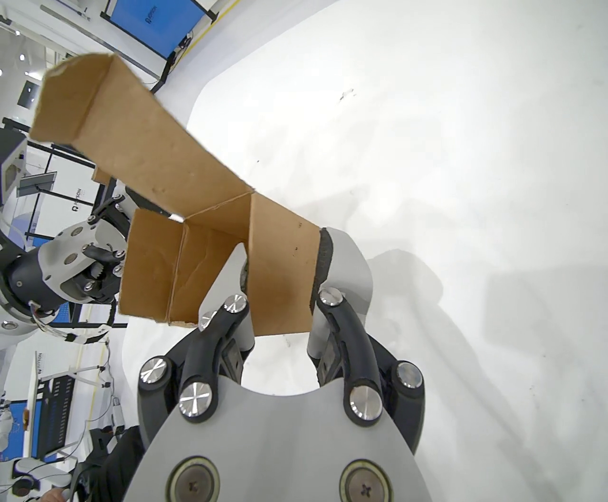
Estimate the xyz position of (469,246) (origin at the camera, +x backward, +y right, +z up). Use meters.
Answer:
(-0.118, 0.096, 0.000)

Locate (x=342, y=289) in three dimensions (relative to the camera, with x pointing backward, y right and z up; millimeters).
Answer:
(-94, 21, -18)

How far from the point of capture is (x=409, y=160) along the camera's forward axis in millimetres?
148

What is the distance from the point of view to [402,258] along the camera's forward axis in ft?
0.46

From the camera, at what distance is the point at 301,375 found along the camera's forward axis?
0.17 metres

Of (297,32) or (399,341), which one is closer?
(399,341)

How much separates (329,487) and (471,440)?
10.7 centimetres

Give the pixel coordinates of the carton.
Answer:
[280, 266]

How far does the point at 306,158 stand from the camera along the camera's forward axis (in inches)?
8.39

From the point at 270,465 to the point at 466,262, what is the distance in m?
0.13

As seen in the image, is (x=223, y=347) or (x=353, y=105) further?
(x=353, y=105)

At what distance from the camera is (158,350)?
1.099 ft

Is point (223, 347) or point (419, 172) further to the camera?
point (419, 172)

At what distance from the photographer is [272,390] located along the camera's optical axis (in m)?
0.18

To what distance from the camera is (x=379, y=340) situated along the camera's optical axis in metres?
0.14

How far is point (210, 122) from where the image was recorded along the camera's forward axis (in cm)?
37.8

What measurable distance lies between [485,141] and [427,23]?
11.6 centimetres
